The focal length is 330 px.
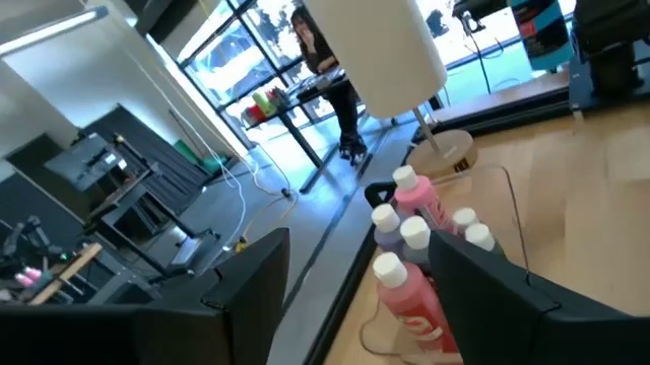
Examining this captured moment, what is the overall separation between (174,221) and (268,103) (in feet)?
5.579

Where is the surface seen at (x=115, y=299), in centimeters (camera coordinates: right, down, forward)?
(-153.2, 82.1, 234.2)

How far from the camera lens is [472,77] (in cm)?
270.4

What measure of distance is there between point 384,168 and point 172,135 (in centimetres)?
363.1

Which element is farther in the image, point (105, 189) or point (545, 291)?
point (105, 189)

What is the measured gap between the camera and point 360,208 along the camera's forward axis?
7.601 feet

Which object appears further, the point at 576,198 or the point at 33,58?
the point at 33,58

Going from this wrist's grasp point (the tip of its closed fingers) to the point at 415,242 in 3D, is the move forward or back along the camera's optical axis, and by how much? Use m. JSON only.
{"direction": "forward", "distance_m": 0.222}

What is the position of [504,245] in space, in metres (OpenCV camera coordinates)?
(0.244, 0.083, 0.452)

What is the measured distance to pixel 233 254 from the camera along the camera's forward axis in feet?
9.367

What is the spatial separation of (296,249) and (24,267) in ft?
6.196

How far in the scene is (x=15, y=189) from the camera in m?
3.778

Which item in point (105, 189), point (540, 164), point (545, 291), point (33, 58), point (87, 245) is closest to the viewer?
point (545, 291)

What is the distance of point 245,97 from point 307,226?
275.0 centimetres

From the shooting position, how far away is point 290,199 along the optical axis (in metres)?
3.077

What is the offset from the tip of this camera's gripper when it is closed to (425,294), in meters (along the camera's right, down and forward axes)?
(0.084, 0.087, 0.209)

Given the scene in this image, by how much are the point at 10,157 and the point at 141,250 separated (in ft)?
7.831

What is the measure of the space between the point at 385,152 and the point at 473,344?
271.2cm

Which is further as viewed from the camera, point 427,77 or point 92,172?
point 92,172

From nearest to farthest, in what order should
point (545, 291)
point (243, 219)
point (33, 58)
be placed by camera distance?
1. point (545, 291)
2. point (243, 219)
3. point (33, 58)

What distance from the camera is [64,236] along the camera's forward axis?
152.81 inches

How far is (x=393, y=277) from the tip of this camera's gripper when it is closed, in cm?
21.9

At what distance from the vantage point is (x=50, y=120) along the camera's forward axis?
13.446ft

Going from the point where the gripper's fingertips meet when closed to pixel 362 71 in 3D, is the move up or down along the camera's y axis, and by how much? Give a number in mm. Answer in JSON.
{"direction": "up", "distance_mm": 212}

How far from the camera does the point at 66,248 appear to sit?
253.3 cm

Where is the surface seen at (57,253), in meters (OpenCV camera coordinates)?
(-2.057, 0.519, 2.470)

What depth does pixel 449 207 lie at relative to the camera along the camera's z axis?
1.881ft
